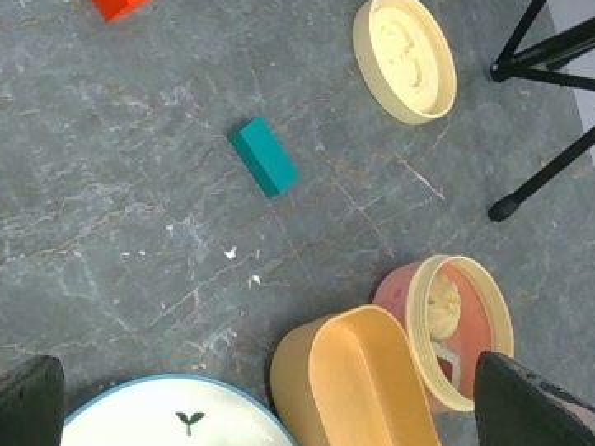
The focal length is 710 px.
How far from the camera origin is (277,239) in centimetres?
48.4

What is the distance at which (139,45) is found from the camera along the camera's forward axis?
0.446m

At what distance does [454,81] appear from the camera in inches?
26.05

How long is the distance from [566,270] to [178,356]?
0.510 metres

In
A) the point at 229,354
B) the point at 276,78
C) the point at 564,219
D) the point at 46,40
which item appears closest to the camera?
the point at 46,40

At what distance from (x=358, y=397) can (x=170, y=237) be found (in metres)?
0.176

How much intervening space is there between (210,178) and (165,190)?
0.120 ft

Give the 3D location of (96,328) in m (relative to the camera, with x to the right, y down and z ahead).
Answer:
(-0.108, 0.057, 0.375)

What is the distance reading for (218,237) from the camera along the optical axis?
0.449m

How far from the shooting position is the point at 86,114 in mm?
407

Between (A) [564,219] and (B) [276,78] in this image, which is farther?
(A) [564,219]

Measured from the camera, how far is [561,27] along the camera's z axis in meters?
0.942

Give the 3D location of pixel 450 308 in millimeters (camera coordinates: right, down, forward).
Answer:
(114, 65, 535)

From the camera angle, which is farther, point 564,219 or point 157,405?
point 564,219

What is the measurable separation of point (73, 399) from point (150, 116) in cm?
17.8

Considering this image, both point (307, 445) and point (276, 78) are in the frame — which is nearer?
point (307, 445)

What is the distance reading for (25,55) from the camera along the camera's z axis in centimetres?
39.0

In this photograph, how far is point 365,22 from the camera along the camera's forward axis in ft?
1.967

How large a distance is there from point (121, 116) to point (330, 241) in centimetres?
17.8

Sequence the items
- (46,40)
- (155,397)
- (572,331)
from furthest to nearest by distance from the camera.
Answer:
(572,331) > (46,40) > (155,397)

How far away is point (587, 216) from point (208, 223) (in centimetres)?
55.5

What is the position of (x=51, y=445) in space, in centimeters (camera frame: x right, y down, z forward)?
(-4.8, 4.3, 13.5)

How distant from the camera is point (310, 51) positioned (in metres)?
0.560
